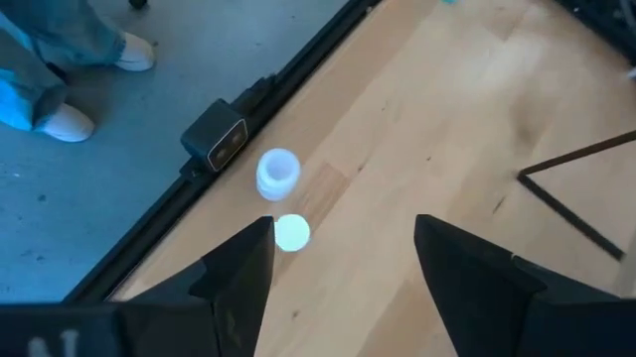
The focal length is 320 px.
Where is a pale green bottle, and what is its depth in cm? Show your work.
Location: (291, 231)
Endpoints: (292, 214), (292, 251)
Span in pixels = 251 - 214 = 37 px
Real span ≈ 2.6 cm
Distance = focal length · real span / span in pixels = 320 · 2.6 / 37 = 22.5 cm
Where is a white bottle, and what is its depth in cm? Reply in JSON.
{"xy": [276, 171], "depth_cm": 23.7}
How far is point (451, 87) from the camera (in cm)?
35.8
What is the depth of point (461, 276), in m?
0.080
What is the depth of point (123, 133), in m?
1.059
